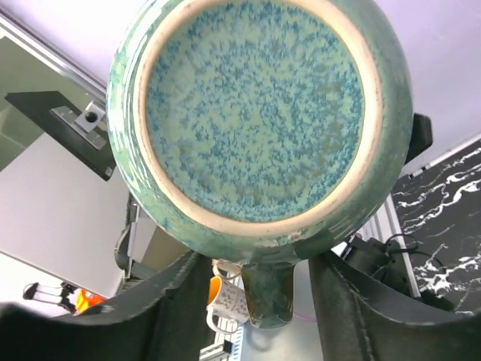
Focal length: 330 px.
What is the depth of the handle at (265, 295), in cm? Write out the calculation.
Physical size ~ 2.1 cm
Edges: (245, 296), (292, 295)
Size in the image = sqrt((292 - 245)**2 + (296 - 295)**2) = 47 px
Distance = focal length * physical size / size in the image = 330 * 2.1 / 47 = 14.7 cm
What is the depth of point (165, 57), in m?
0.096
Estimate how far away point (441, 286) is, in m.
0.522
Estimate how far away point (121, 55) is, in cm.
10.1
